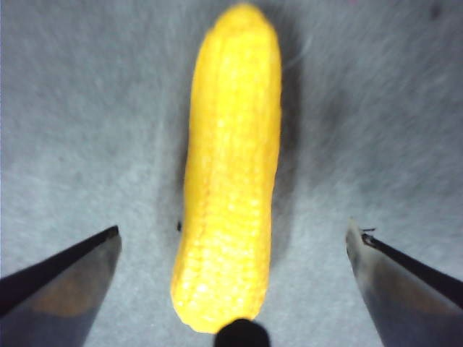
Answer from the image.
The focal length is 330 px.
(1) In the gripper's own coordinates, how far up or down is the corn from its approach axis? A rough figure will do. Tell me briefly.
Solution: Go 0.02 m up.
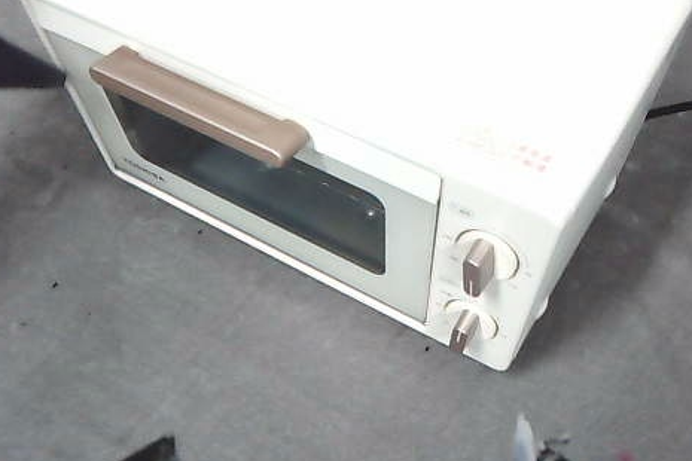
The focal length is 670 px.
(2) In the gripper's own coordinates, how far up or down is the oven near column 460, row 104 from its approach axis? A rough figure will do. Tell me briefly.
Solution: Go 0.05 m up.
